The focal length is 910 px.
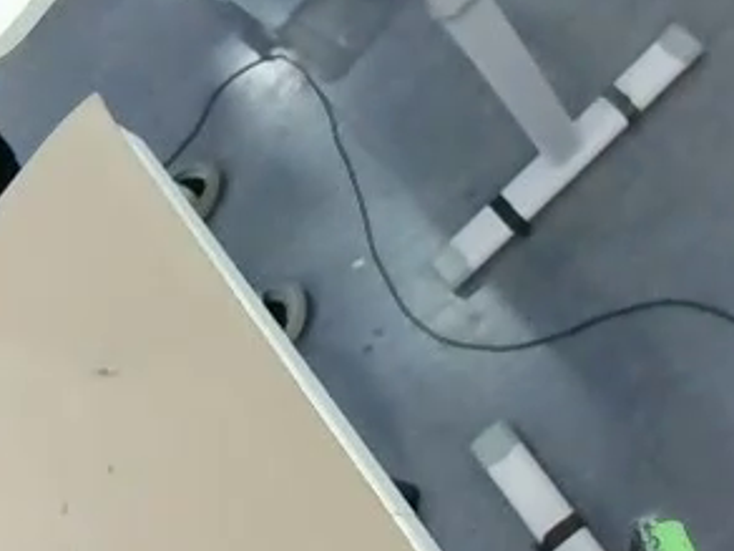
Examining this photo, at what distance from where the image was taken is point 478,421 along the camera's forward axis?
4.025 ft

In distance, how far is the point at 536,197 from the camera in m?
1.25

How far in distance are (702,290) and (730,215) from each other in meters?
0.11

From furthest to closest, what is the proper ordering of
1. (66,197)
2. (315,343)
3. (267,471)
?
(315,343), (66,197), (267,471)

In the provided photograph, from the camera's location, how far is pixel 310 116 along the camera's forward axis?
4.956 ft

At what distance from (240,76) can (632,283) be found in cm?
81.1

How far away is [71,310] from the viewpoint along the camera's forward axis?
424mm

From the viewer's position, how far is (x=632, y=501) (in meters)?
1.10

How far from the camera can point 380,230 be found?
1.39m

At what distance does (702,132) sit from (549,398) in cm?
42.1

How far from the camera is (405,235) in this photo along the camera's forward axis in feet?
4.47

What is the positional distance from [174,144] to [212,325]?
1335 millimetres

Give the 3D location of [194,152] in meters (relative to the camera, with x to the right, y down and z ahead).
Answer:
(-0.306, -0.224, 1.616)

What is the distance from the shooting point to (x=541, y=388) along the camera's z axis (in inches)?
47.20

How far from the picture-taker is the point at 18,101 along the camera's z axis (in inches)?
75.89

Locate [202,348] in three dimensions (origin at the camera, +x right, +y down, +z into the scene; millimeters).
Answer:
(-69, 31, 381)

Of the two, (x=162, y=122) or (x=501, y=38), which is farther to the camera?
(x=162, y=122)

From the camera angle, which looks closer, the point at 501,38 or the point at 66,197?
the point at 66,197

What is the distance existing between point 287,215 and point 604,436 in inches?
24.75

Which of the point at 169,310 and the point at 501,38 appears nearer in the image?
the point at 169,310

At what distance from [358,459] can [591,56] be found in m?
1.10

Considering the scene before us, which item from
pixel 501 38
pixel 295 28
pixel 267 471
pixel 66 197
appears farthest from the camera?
pixel 295 28

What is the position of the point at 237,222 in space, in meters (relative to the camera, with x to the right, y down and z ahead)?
(-0.216, -0.090, 1.525)
